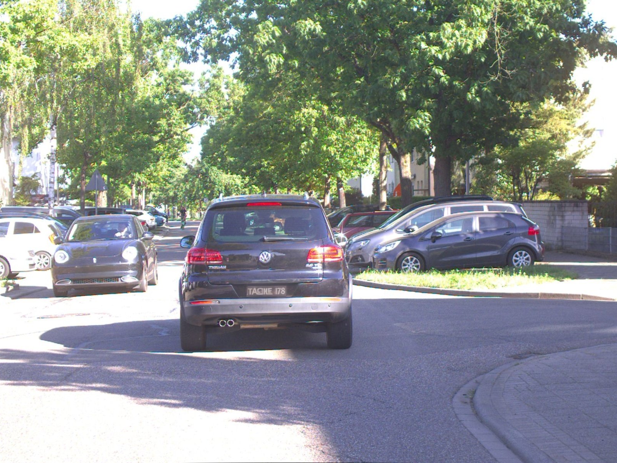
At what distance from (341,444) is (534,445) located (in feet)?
4.12

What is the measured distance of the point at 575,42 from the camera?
41.6 meters

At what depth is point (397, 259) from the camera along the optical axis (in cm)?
3056

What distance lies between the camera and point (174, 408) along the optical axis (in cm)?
1014

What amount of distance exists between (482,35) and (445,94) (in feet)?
27.1

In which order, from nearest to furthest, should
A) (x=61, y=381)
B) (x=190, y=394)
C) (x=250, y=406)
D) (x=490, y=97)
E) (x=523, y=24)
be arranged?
(x=250, y=406) < (x=190, y=394) < (x=61, y=381) < (x=490, y=97) < (x=523, y=24)

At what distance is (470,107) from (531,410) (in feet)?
99.6

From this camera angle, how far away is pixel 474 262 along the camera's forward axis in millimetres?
30577

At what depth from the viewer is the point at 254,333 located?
1328 cm

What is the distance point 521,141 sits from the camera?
39.9 m

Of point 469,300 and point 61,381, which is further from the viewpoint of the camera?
point 469,300

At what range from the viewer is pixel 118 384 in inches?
453

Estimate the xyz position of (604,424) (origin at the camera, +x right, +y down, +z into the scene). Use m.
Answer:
(2.06, 1.34, 9.26)

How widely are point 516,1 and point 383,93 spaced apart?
15.4 feet

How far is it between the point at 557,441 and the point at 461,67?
28.2 meters

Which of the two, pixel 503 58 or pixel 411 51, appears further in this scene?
pixel 411 51

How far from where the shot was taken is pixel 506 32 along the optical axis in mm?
34215

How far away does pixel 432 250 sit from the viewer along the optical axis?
1200 inches

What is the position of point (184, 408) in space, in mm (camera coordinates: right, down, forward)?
(-963, 1359, 10233)

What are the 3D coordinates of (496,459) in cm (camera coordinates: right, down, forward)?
(118, 143, 835)

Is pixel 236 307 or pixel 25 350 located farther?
pixel 25 350

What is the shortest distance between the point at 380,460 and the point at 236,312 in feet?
16.4

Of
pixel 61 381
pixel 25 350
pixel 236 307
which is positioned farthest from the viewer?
pixel 25 350
